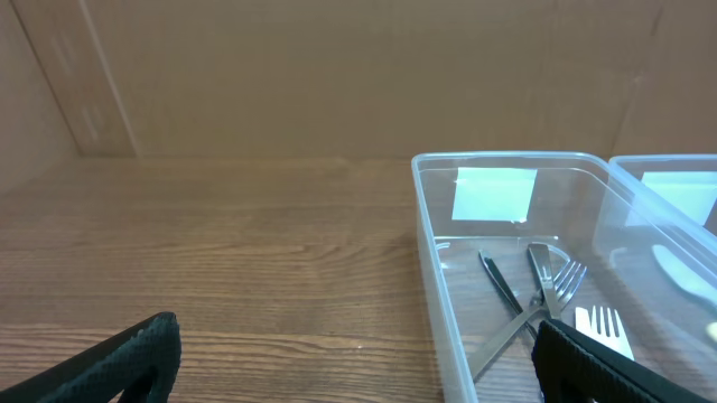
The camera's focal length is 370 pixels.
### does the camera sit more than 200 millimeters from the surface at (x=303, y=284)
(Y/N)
Y

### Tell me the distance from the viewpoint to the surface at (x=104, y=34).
535 millimeters

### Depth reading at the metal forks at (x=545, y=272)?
355 millimeters

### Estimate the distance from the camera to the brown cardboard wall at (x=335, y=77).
552 millimeters

